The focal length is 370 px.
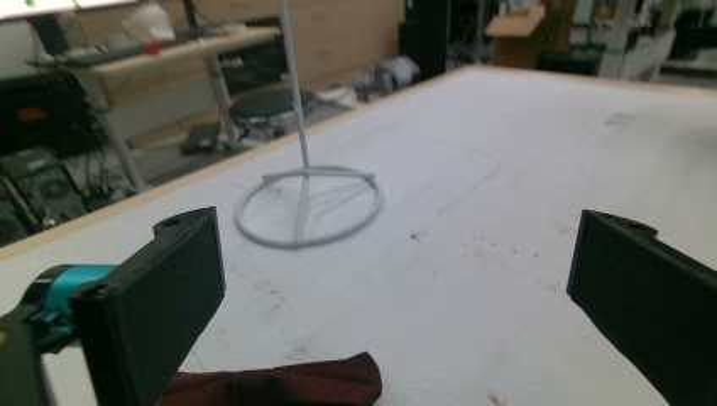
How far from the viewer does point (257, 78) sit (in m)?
2.57

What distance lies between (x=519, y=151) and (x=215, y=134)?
7.201ft

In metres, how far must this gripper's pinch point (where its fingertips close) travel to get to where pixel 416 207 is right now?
0.22

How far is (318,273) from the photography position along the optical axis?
10.33 inches

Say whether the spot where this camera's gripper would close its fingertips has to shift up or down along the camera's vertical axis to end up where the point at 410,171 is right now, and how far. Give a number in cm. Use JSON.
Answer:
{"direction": "up", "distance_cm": 3.8}

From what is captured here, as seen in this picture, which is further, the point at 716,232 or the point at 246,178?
the point at 246,178

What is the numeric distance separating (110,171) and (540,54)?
8.175 ft

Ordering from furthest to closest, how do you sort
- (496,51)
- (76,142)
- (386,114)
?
(76,142) > (496,51) > (386,114)

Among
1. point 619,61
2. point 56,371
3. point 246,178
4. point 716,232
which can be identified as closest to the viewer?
point 56,371

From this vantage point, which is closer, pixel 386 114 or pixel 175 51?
pixel 386 114

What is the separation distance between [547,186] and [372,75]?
2482 mm

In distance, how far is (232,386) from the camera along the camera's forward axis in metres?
0.18

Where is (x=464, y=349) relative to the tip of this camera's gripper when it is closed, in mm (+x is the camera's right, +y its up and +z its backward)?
(48, -74, -88)

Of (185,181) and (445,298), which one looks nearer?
(445,298)

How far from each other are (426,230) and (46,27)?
1.70 metres

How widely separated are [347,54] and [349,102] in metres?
0.58

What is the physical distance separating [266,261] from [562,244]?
0.22m

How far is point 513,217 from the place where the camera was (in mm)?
301

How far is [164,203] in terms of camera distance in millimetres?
370

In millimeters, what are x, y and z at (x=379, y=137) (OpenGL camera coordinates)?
(29, 82, -470)

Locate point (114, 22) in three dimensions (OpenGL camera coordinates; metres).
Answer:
(-1.228, 0.906, -1.836)

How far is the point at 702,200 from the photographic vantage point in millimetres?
300

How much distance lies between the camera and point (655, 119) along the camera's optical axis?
1.475 ft

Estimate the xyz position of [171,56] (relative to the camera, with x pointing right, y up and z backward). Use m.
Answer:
(-0.644, 0.505, -1.265)

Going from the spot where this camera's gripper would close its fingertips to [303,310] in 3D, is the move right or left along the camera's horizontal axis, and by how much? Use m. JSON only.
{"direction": "left", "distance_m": 0.045}

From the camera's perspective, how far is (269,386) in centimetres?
17.1

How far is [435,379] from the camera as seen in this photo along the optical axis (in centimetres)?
18.6
